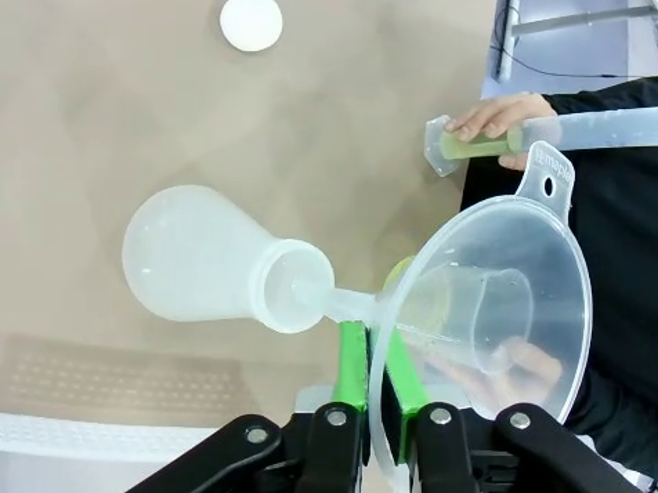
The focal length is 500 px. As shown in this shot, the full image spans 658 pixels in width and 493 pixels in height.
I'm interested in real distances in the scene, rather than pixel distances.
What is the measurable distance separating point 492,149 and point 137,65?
0.341 metres

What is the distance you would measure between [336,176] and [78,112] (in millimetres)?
240

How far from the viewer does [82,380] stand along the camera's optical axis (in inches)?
13.42

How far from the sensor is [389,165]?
505 millimetres

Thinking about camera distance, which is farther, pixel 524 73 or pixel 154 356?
pixel 524 73

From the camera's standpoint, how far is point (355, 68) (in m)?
0.467

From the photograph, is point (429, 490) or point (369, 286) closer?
point (429, 490)

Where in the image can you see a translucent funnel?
(463, 232)

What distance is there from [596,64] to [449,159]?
113.59 inches

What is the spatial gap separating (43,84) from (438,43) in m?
0.421

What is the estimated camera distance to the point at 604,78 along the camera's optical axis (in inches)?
109.43

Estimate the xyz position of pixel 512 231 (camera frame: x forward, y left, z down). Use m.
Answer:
(0.168, -0.064, -0.005)

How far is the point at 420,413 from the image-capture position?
103 millimetres

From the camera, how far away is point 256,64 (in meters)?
0.405

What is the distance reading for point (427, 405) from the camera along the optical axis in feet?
0.349

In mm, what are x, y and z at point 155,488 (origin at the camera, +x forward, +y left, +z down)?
(81, 32, 45)

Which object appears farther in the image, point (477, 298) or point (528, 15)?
point (528, 15)

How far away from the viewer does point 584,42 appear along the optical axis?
2.601m
